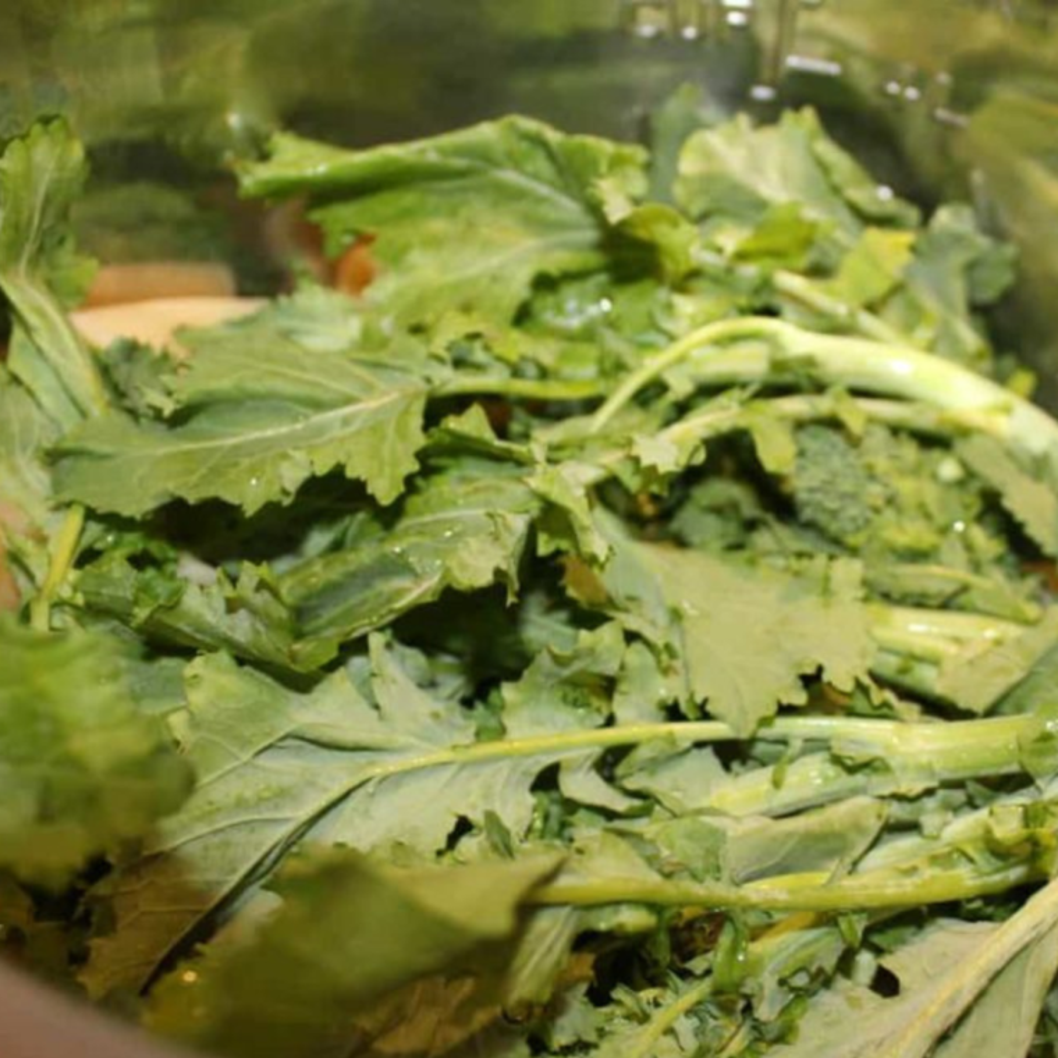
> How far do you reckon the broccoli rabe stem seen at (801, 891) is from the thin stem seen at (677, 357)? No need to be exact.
It comes to 162 mm.
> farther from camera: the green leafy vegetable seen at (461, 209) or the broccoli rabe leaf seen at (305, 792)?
It's the green leafy vegetable.
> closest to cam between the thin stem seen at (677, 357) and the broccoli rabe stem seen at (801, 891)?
The broccoli rabe stem, by the look of it.
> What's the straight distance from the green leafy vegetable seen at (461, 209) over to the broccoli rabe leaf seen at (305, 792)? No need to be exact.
It comes to 194 mm.
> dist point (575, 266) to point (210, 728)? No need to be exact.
Somewhere around 191 mm.
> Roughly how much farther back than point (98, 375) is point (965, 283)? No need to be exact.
119 mm.
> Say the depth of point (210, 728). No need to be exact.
I'd estimate 459 mm.
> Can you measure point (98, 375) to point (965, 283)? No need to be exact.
Just about 264 mm.
